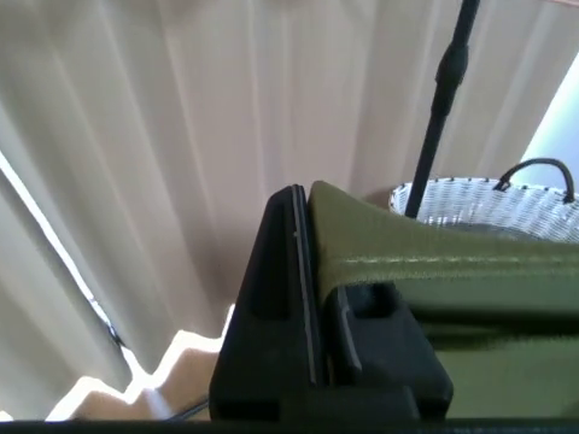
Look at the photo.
Can you tell how far pixel (80, 58) is from the camera? (in m) A rough figure will do.
around 0.51 metres
What depth would a depth sensor at the camera report for pixel (497, 112)? (in m) A rough figure will do.
around 1.08 metres
Need depth of pixel (88, 150) from the camera. (in m) A rough figure will do.
around 0.61 metres
